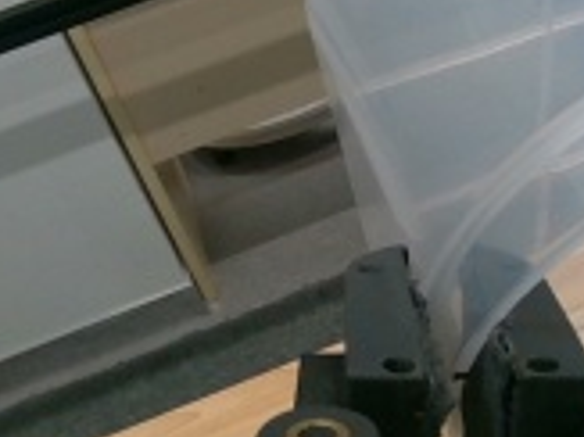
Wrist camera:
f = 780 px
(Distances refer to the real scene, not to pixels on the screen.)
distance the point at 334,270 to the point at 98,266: 0.4 metres.
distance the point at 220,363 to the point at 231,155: 0.8 metres.
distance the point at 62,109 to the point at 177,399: 0.5 metres.
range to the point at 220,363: 1.4 metres.
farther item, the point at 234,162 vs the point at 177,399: The point at 234,162.
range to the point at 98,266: 1.5 metres.
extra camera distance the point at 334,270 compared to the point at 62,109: 0.2 metres.
